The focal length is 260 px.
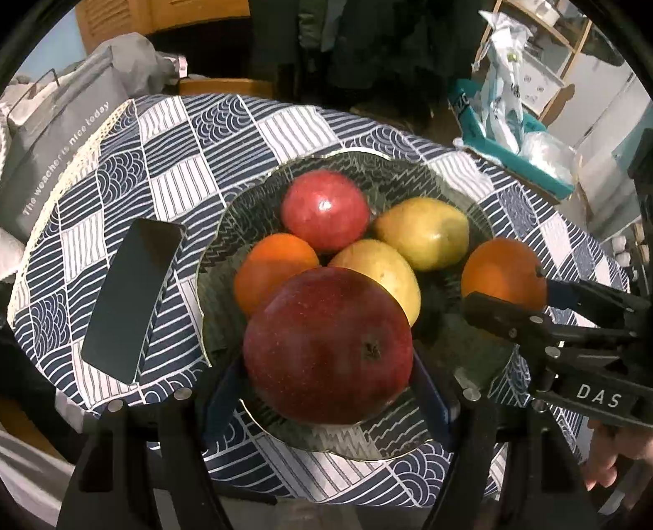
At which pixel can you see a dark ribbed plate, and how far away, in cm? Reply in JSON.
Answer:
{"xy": [253, 211], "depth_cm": 20.2}

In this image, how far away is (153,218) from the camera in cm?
22.4

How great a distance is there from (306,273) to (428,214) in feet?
0.407

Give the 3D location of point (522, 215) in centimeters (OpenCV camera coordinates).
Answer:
(27.4, -7.2, 27.3)

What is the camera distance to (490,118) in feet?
1.334

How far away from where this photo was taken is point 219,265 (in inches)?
7.23

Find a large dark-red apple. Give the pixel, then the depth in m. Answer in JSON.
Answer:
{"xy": [328, 344], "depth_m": 0.077}

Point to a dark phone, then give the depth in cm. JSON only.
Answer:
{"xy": [133, 302], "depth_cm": 17.8}

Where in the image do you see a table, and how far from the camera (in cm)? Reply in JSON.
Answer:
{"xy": [286, 128], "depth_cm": 26.6}

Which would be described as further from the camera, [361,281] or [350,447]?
[350,447]

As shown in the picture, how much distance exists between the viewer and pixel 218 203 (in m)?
0.239

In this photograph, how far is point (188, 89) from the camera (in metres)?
0.571

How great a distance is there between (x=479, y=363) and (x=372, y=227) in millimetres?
139

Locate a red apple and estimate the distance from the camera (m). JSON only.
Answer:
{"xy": [326, 209], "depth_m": 0.172}

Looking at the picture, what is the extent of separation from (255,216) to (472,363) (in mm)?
208

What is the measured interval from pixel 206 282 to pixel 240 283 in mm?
37

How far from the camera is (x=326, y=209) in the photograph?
17.2 centimetres

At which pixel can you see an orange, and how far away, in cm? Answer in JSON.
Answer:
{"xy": [270, 271], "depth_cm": 15.6}

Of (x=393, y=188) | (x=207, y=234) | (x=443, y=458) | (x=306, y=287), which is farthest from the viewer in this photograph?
(x=393, y=188)

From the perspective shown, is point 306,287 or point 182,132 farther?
point 182,132

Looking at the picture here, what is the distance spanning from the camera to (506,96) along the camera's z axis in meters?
0.344

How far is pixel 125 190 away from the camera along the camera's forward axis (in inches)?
8.91

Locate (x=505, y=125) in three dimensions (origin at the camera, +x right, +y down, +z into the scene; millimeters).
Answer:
(396, -317, 400)
